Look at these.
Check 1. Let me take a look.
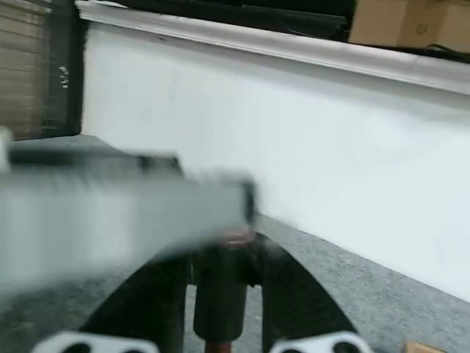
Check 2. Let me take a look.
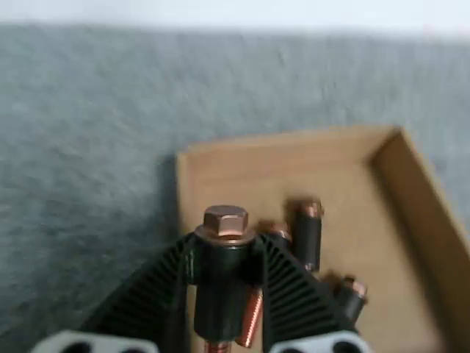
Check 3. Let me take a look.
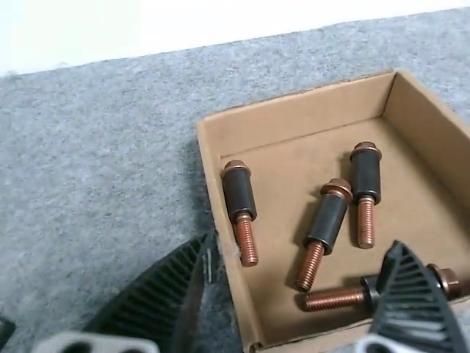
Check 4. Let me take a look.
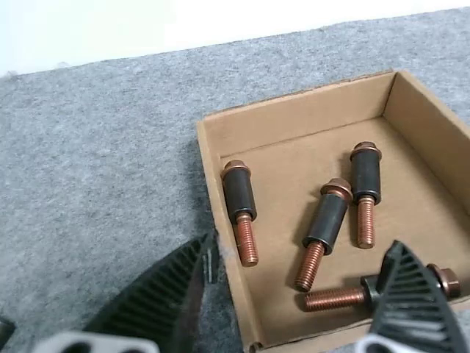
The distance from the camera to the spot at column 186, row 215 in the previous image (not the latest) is 22.8 cm.
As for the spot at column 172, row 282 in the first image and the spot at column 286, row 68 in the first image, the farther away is the spot at column 286, row 68 in the first image.
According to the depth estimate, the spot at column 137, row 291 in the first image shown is 9.1 cm from the camera.
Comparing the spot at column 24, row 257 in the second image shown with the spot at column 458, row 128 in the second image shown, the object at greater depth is the spot at column 458, row 128 in the second image shown.
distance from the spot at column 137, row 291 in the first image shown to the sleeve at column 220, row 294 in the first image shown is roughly 3.4 cm
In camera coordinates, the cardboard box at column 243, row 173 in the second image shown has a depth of 23.9 cm.
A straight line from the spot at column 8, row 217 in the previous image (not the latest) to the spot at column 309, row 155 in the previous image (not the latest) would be 23.0 cm long.
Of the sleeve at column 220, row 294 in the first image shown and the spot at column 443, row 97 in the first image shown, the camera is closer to the sleeve at column 220, row 294 in the first image shown.
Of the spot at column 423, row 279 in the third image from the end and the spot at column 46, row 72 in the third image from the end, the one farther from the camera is the spot at column 46, row 72 in the third image from the end.
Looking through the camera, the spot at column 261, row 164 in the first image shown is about 52.5 cm away.
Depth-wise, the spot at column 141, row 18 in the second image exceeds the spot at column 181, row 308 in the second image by 24.7 cm.
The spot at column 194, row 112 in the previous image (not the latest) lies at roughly 30.4 cm from the camera.
